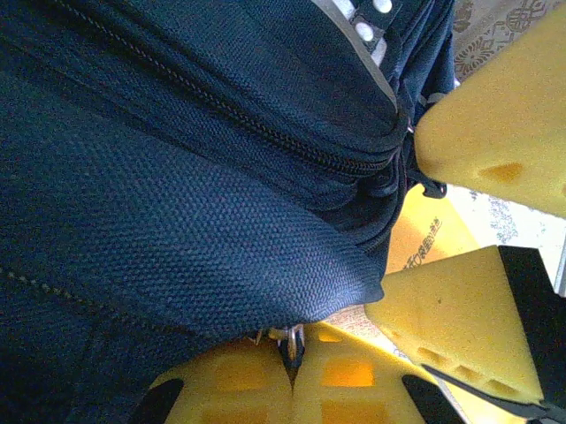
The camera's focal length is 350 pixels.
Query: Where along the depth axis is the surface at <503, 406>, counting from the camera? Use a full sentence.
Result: The z-distance from the camera to the surface at <503, 406> is 11.7 centimetres.
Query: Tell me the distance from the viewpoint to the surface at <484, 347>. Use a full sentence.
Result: The z-distance from the camera to the surface at <484, 347> is 11.6 centimetres.
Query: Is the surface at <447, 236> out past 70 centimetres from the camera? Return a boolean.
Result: false
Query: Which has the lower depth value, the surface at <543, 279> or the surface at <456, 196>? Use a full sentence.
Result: In this photo, of the surface at <543, 279> and the surface at <456, 196>, the one closer to the camera is the surface at <543, 279>.
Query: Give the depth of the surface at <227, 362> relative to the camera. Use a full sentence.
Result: The range from the camera to the surface at <227, 362> is 7.0 centimetres.
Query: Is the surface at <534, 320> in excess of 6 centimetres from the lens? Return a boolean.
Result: true
